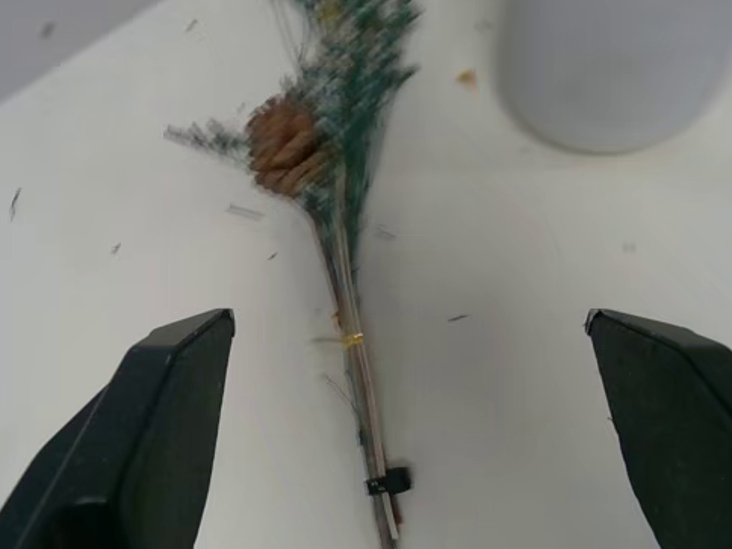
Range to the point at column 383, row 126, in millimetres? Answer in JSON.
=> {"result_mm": 249}
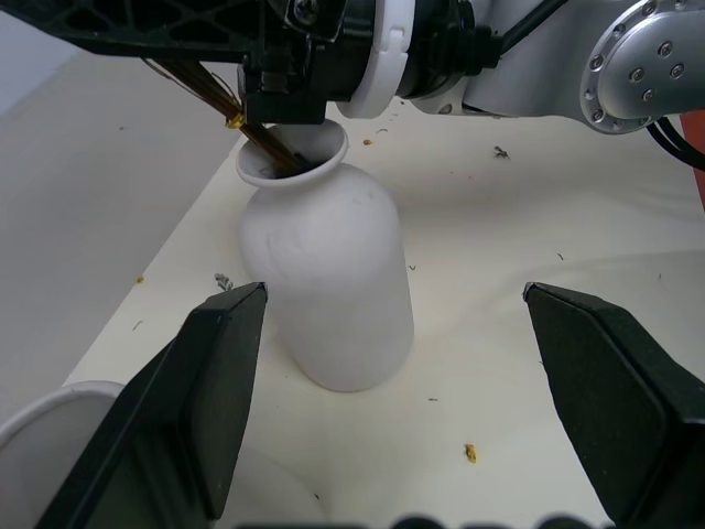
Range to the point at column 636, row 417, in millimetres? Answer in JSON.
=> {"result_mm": 65}
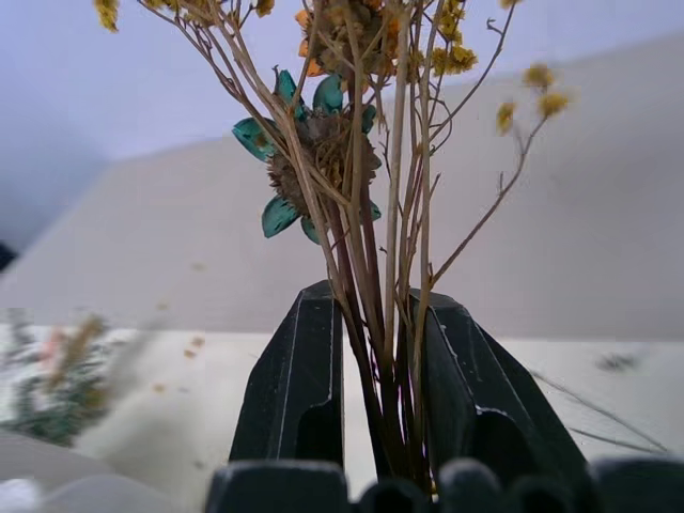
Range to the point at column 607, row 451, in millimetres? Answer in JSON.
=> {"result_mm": 233}
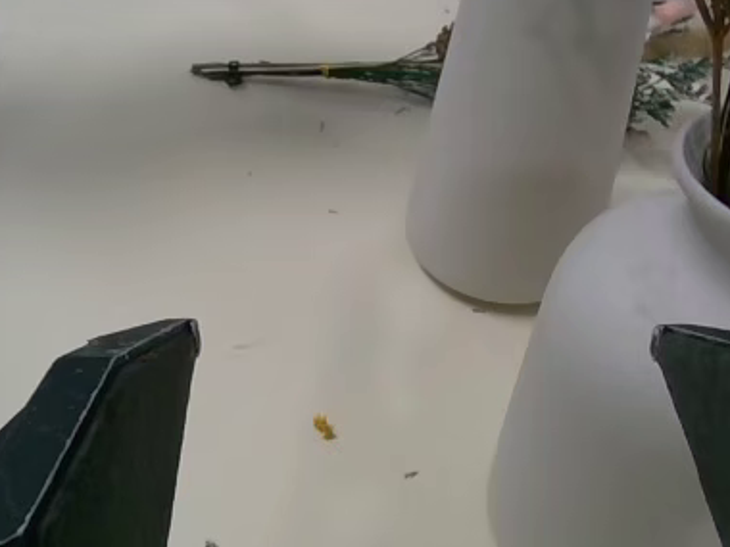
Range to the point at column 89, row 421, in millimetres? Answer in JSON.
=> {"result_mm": 67}
